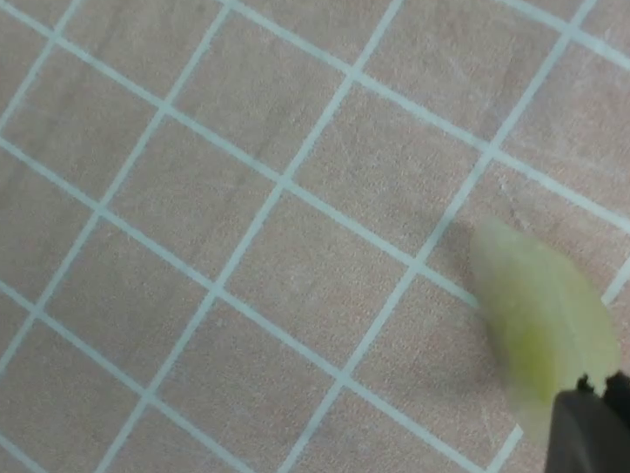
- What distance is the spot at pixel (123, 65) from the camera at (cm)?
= 27.1
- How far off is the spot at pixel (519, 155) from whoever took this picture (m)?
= 0.236
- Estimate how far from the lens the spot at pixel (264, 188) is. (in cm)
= 25.2
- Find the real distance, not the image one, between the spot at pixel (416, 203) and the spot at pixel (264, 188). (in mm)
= 49
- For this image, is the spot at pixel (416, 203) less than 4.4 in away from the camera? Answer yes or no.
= No
